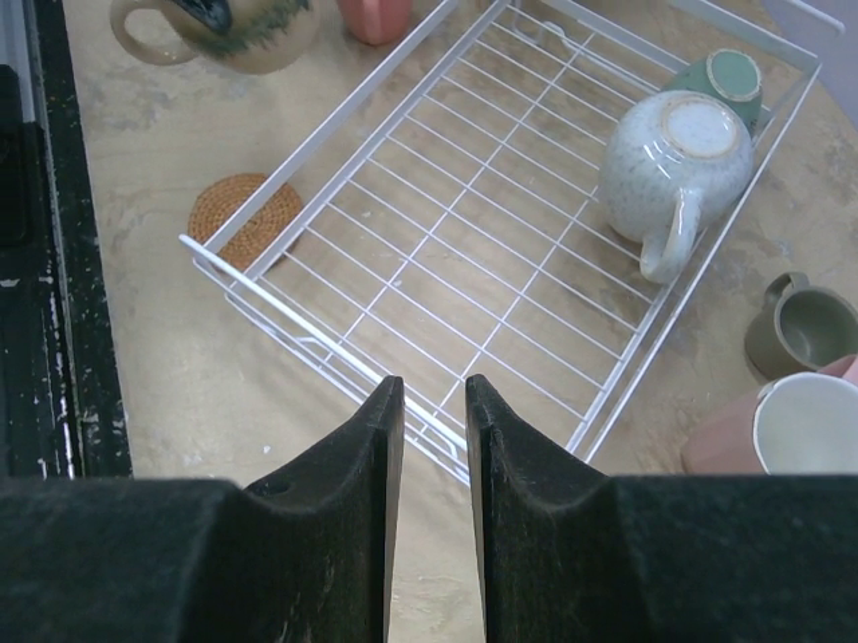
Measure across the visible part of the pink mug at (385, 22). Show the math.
Real size ~ 6.1 cm
Edge pixels: (345, 22), (408, 22)
Apparent size = 408 - 345 = 63 px
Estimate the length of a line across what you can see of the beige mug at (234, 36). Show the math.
Real size ~ 12.6 cm
Edge pixels: (115, 36), (314, 36)
Apparent size = 314 - 115 = 199 px
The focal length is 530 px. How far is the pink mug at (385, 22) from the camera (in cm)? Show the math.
Distance = focal length * real size / apparent size = 530 * 6.1 / 63 = 51.3 cm
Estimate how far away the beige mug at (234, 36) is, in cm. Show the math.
Distance = focal length * real size / apparent size = 530 * 12.6 / 199 = 33.6 cm
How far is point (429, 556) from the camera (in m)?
0.366
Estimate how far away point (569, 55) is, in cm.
52.4
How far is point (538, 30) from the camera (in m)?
0.536
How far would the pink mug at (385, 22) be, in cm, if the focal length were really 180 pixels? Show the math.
Distance = focal length * real size / apparent size = 180 * 6.1 / 63 = 17.4 cm
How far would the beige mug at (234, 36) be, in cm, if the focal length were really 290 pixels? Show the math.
Distance = focal length * real size / apparent size = 290 * 12.6 / 199 = 18.4 cm
